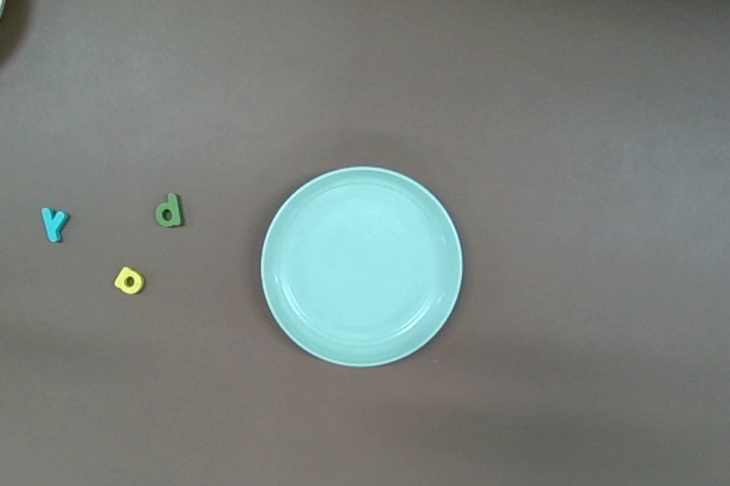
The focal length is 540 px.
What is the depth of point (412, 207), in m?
0.534
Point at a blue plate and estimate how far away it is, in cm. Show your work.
Location: (360, 260)
Opposite edges: (261, 266), (461, 266)
Apparent size = 461 - 261 = 200 px
Real size ≈ 19.8 cm
Depth = focal length × real size / apparent size = 540 × 19.8 / 200 = 53.5 cm
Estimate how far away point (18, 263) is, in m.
0.564
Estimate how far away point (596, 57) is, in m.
0.516
